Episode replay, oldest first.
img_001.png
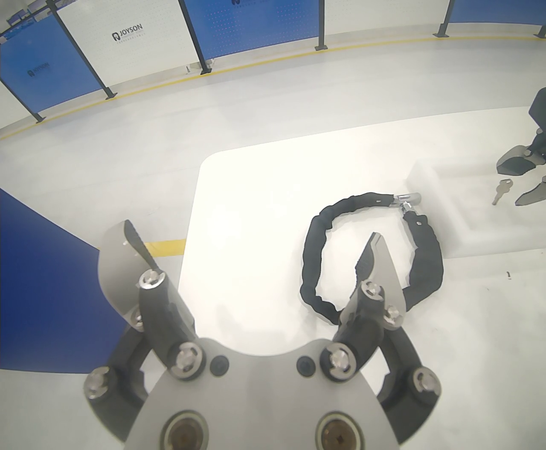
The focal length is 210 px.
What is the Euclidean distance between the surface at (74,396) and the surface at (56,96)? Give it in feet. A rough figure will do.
around 12 ft
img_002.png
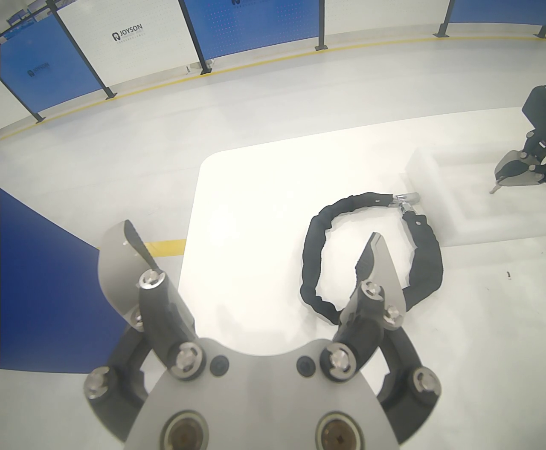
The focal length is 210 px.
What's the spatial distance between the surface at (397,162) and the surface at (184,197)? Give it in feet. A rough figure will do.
around 4 ft
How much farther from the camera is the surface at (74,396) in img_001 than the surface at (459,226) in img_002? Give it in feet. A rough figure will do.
2 ft
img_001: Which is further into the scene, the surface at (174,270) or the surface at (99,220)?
the surface at (99,220)
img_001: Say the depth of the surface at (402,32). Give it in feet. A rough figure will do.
around 7 ft
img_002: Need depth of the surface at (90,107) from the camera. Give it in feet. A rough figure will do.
around 8 ft
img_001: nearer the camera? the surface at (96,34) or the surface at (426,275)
the surface at (426,275)
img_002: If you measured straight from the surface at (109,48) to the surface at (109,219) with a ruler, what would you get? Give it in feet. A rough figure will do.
around 7 ft
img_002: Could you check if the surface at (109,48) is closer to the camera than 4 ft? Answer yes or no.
no
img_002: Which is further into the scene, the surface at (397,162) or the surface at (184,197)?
the surface at (184,197)
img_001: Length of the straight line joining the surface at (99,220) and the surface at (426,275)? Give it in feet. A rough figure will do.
around 6 ft
